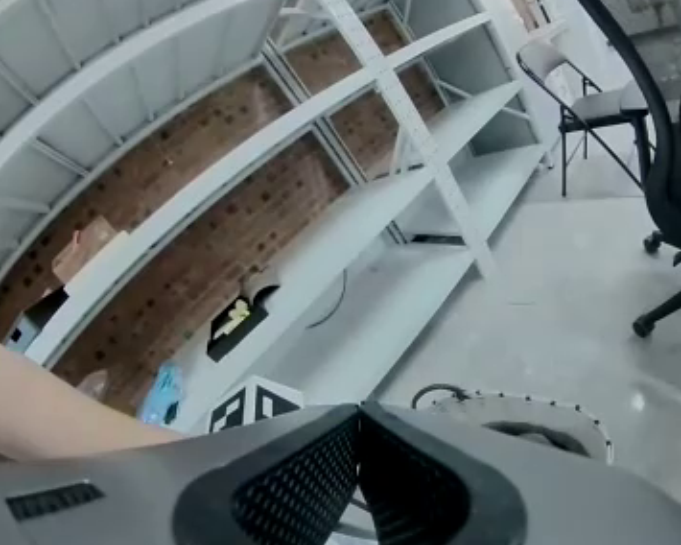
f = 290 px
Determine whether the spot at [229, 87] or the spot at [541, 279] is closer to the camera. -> Looks like the spot at [541, 279].
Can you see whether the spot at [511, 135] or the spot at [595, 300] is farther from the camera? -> It's the spot at [511, 135].
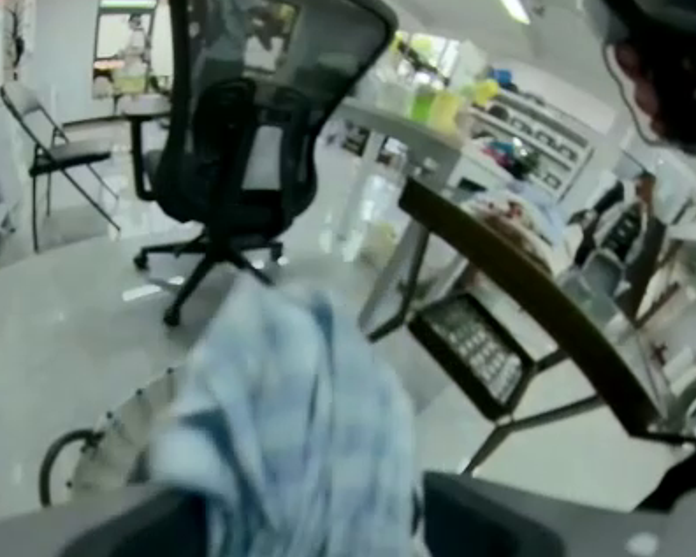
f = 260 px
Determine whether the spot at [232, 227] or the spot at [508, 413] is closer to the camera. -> Looks like the spot at [508, 413].
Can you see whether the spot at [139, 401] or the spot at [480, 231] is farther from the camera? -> It's the spot at [480, 231].
